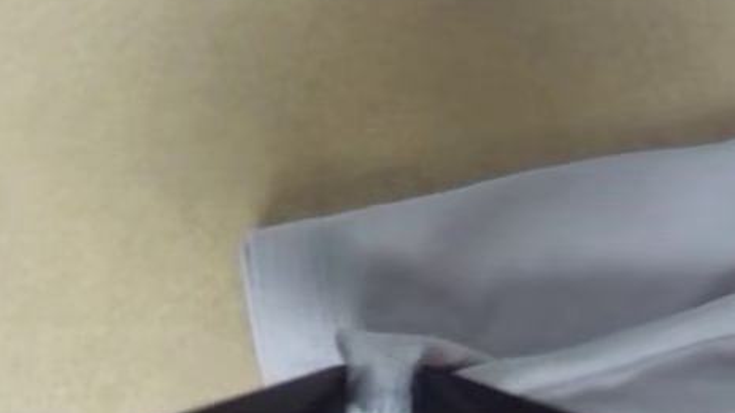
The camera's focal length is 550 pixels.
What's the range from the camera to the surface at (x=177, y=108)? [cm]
Maybe 15.4 centimeters.
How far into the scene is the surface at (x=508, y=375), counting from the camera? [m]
Somewhere near 0.131 meters.
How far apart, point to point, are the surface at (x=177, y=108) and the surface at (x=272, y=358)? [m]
It's about 0.077 meters.
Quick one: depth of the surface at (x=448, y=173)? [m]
The surface at (x=448, y=173) sits about 0.155 meters away.
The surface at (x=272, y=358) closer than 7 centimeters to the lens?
No
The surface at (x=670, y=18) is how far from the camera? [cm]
17.7 centimeters.
